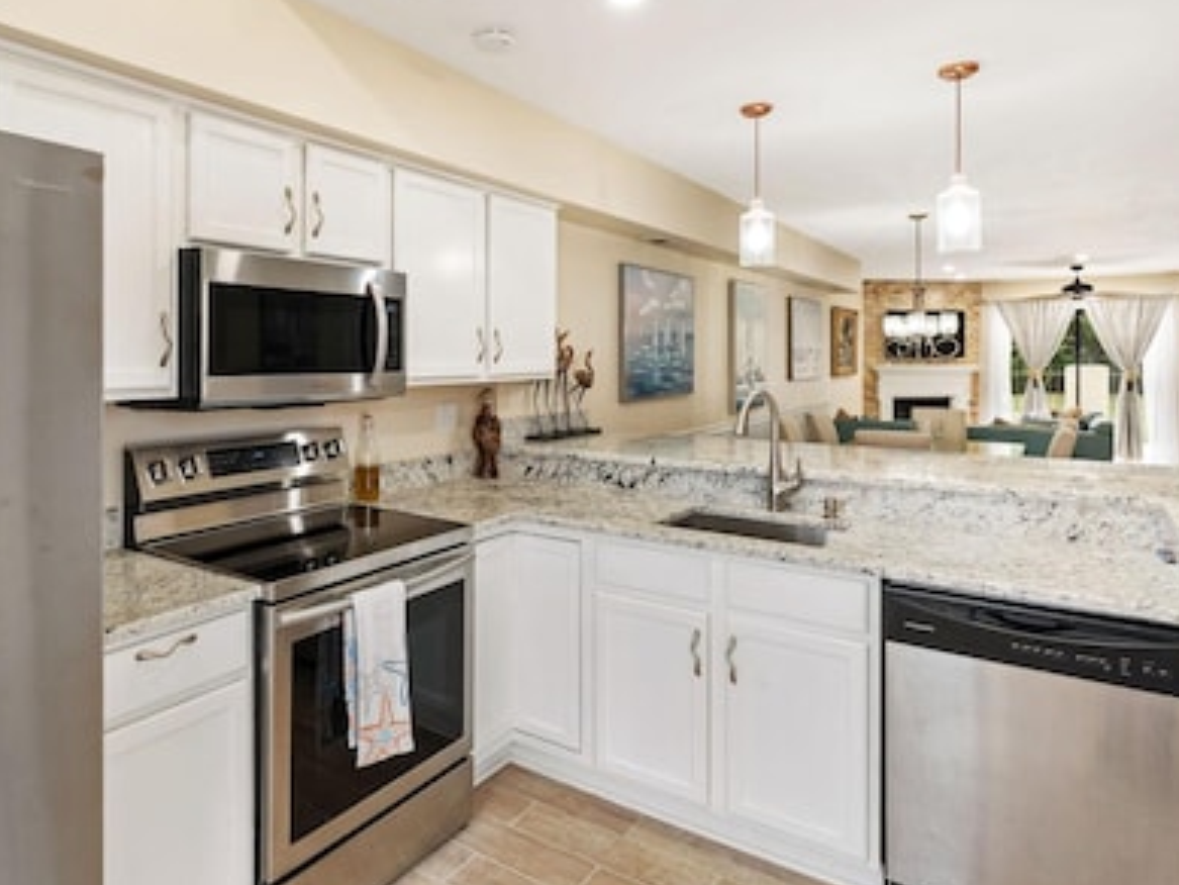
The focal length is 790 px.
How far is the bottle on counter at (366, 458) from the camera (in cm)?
282.8
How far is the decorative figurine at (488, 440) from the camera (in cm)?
342.8
